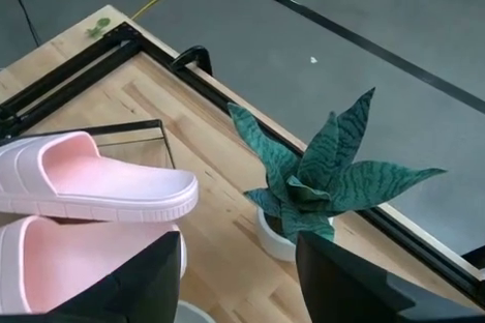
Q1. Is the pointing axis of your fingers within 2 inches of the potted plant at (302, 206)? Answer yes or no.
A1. no

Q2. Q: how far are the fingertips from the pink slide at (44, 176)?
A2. 9.7 inches

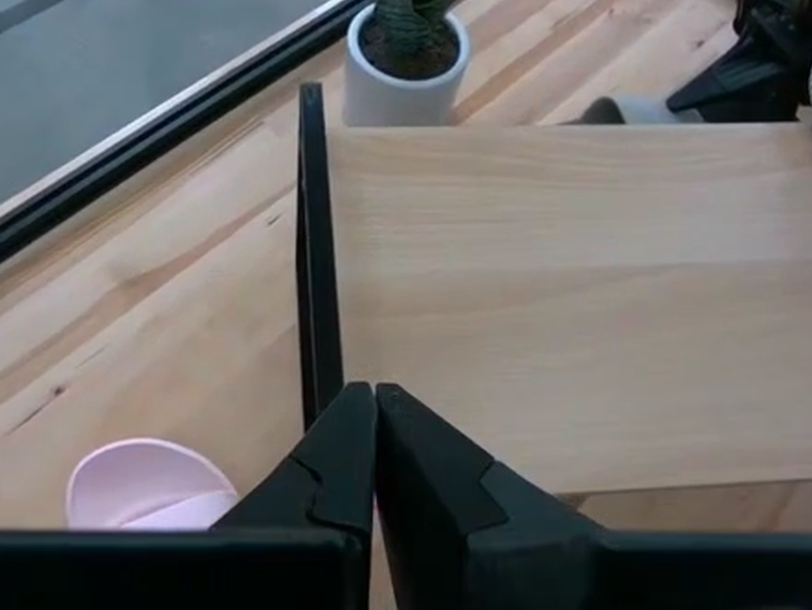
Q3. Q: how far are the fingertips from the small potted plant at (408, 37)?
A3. 15.2 inches

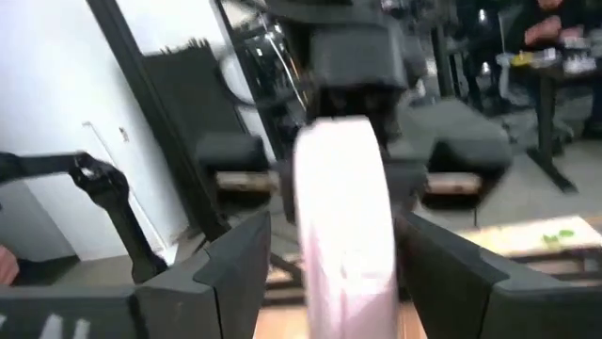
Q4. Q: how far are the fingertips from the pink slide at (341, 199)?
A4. 0.8 inches

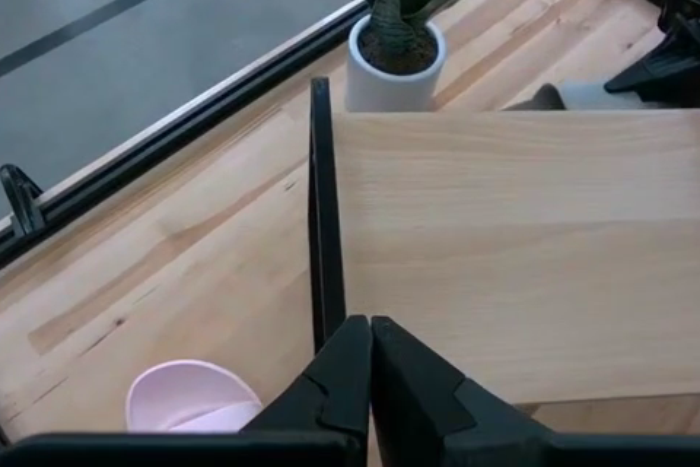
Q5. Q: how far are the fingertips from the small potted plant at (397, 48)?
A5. 15.5 inches

